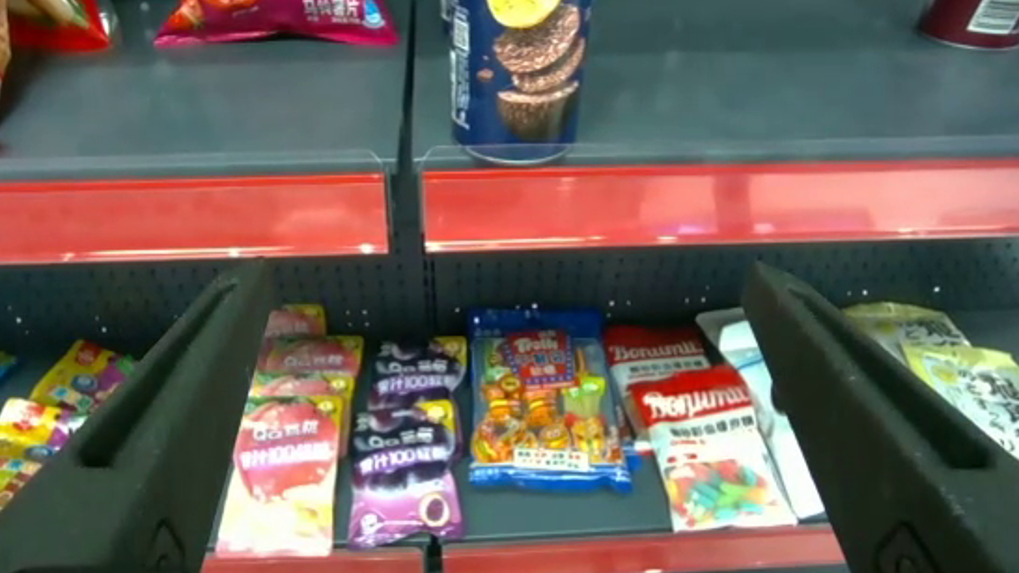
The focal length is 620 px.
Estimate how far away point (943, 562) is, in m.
0.08
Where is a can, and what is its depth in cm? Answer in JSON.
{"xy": [523, 0], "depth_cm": 25.1}
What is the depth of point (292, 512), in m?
0.59
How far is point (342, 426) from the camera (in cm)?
64.9
